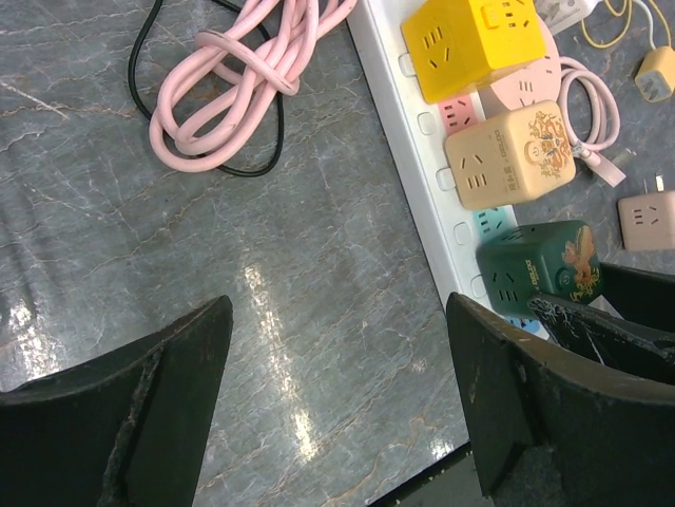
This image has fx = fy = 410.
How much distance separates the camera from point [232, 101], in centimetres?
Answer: 24.3 centimetres or so.
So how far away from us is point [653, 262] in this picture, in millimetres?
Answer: The camera is 477 millimetres from point [653, 262].
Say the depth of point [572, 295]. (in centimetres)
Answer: Roughly 26.8 centimetres from the viewpoint.
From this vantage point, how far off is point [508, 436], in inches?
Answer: Looks like 3.7 inches.
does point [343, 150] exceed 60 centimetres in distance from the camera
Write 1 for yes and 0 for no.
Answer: 0
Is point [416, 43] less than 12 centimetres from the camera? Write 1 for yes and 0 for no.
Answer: 0
